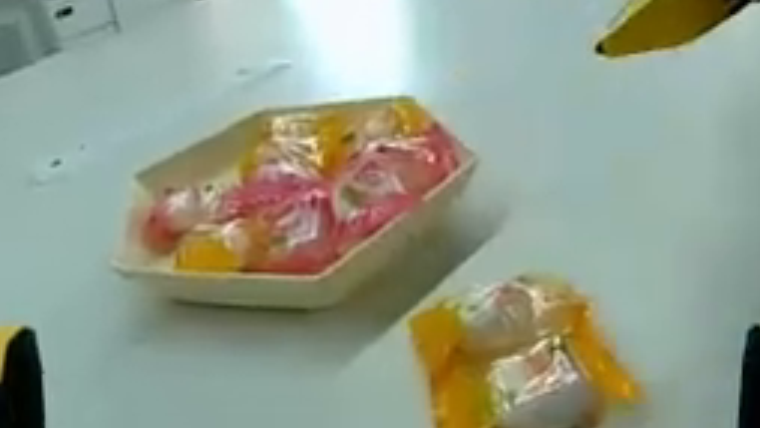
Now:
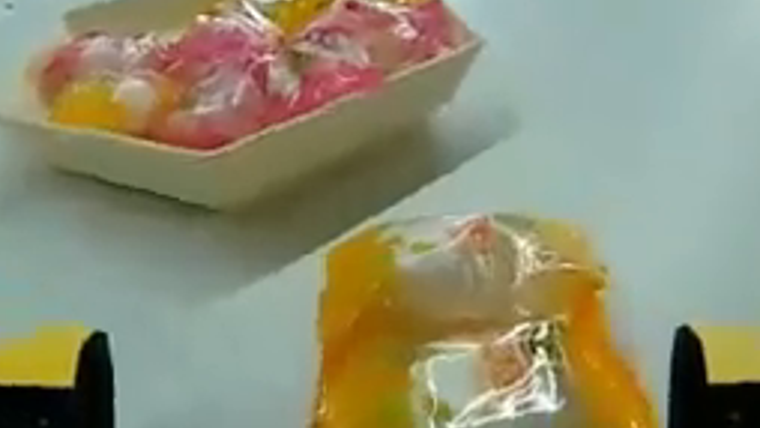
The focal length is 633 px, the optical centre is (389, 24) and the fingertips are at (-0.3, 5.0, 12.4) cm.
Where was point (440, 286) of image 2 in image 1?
[491, 329]
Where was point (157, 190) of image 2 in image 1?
[272, 305]
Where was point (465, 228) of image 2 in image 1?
[496, 291]
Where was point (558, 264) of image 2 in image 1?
[557, 301]
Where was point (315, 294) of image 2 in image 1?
[410, 349]
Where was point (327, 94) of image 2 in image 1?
[383, 217]
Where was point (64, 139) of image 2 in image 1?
[189, 281]
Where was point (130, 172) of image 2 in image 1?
[252, 296]
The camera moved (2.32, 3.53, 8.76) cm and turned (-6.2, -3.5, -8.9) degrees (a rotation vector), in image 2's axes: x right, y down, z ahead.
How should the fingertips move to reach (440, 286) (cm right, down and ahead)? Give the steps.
Same point in image 1: (491, 329)
Lens distortion: too large to triangulate
Depth by eye ≈ 13.3 cm
Right of the camera ≈ 1.1 cm
Down from the camera ≈ 5.9 cm
Offset = (right, down, depth) − fingertips = (1.1, 5.9, 13.3) − (-0.3, 5.0, 12.4) = (1.4, 0.9, 0.9) cm
Would closing now pinch that exact spot? maybe
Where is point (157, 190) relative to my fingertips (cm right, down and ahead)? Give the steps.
Same point in image 1: (272, 305)
Lens distortion: large, but it mostly cancels out here
Without the rotation = (272, 305) rotated by (6.2, 3.5, 8.9) degrees = (281, 207)
Parallax in x = 281 − 157 = 124 px
Pixels from centre = 281 − 389 = -108 px
Depth = (focal length × move right − pixels from centre × move ahead) / parallax = (633 × 2.32 − (-108) × 8.76) / 124 = (1468.56 − (-946.08)) / 124 = 2414.64 / 124 = 19.5 cm
Right of the camera ≈ -7.7 cm
Down from the camera ≈ 5.5 cm
Offset = (right, down, depth) − fingertips = (-7.7, 5.5, 19.5) − (-0.3, 5.0, 12.4) = (-7.4, 0.5, 7.1) cm
Would closing now pinch that exact spot? no
